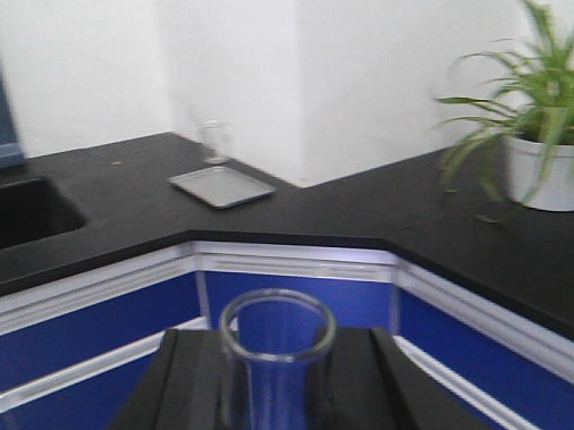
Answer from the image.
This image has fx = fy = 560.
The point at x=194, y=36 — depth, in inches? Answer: 56.7 in
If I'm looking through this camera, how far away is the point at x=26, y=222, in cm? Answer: 137.8 cm
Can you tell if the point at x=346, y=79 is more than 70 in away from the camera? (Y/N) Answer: N
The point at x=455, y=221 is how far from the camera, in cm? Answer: 101.3 cm
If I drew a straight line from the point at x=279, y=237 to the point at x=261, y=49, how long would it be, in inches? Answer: 17.3 in
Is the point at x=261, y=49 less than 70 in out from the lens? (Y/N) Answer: Y
